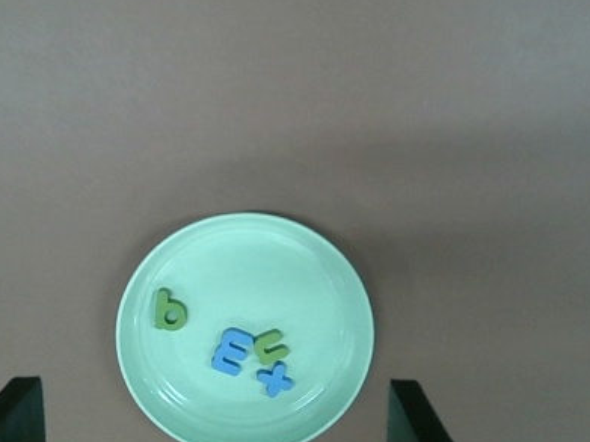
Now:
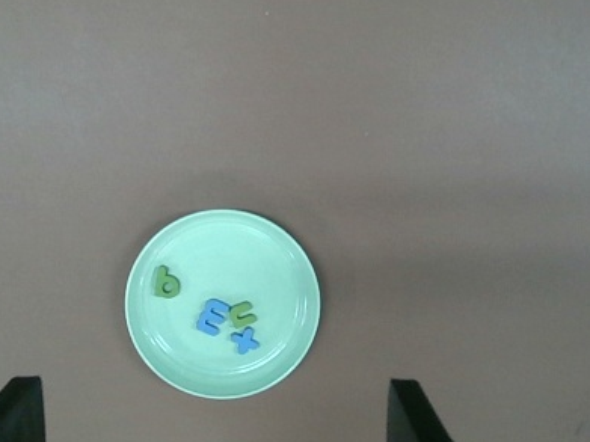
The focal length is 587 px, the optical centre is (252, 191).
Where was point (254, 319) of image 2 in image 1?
[286, 351]
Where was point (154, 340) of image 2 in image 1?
[157, 383]
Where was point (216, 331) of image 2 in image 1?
[237, 368]
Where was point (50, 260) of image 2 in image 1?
[15, 286]
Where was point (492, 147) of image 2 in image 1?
out of view
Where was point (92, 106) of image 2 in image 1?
[58, 80]
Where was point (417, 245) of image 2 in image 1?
[495, 246]
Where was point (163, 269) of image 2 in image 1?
[165, 293]
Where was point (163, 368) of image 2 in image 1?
[171, 421]
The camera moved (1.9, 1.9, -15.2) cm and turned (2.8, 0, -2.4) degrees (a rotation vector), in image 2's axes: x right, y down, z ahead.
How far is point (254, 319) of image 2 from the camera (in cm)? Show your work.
Match in image 1: (286, 351)
Lens distortion: small
Without the rotation = (286, 351) rotated by (-2.8, 0, 2.4) degrees = (279, 384)
Disparity in y = 384 - 319 = 65 px
Pixels from centre = 384 - 191 = 193 px
Depth = (focal length × move down - pixels from centre × move ahead) / disparity = (587 × 1.9 - 193 × (-15.2)) / 65 = (1115.3 - (-2933.6)) / 65 = 4048.9 / 65 = 62.3 cm
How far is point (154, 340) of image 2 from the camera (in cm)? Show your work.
Match in image 1: (157, 383)
Lens distortion: small
Without the rotation = (157, 383) rotated by (-2.8, 0, 2.4) degrees = (147, 411)
Disparity in y = 411 - 340 = 71 px
Pixels from centre = 411 - 191 = 220 px
Depth = (focal length × move down - pixels from centre × move ahead) / disparity = (587 × 1.9 - 220 × (-15.2)) / 71 = (1115.3 - (-3344)) / 71 = 4459.3 / 71 = 62.8 cm
